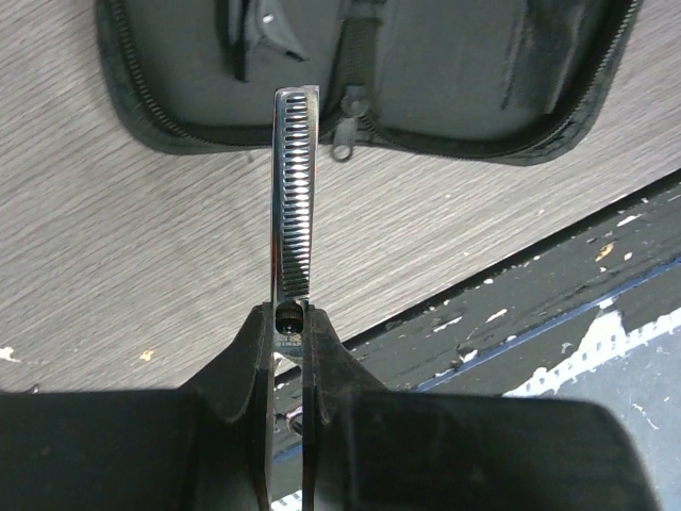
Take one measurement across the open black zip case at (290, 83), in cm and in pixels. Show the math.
Physical span ≈ 20.9 cm
Opposite edges: (104, 83), (610, 83)
Span in the image = 610 − 104 = 506 px
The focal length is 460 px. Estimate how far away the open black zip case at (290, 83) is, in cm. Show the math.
Depth = focal length × physical span ÷ span in the image = 460 × 20.9 ÷ 506 = 19.0 cm
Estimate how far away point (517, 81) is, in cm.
19.5
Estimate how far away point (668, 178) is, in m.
0.26
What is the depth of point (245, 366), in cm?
9.0
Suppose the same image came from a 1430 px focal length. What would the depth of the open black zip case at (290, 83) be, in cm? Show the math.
Depth = focal length × physical span ÷ span in the image = 1430 × 20.9 ÷ 506 = 59.1 cm
